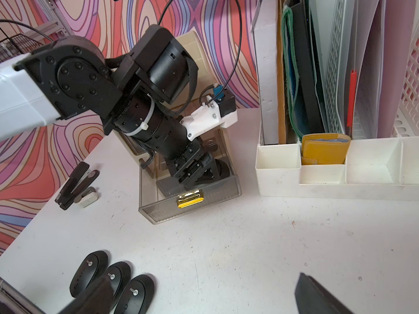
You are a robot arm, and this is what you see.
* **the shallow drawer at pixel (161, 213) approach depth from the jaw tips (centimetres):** 25.7
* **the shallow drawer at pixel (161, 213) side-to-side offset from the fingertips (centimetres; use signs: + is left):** +9.4
